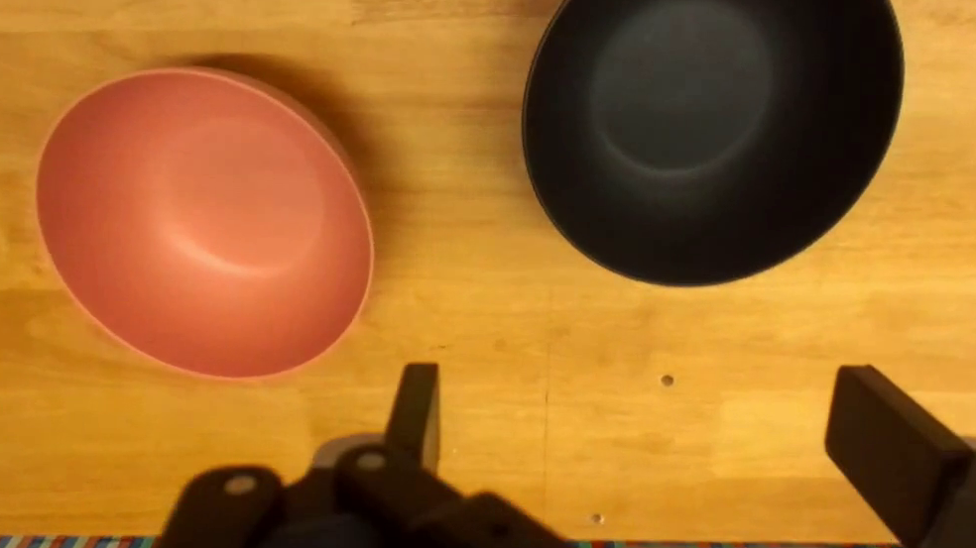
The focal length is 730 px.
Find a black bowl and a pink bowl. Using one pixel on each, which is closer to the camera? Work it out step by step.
Black bowl: pixel (713, 87), depth ≈ 38.3 cm
Pink bowl: pixel (201, 213), depth ≈ 42.9 cm
Compare the depths: 38.3 < 42.9
Closer: black bowl
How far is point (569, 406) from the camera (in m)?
0.498
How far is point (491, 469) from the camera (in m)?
0.529
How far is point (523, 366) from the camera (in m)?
0.482
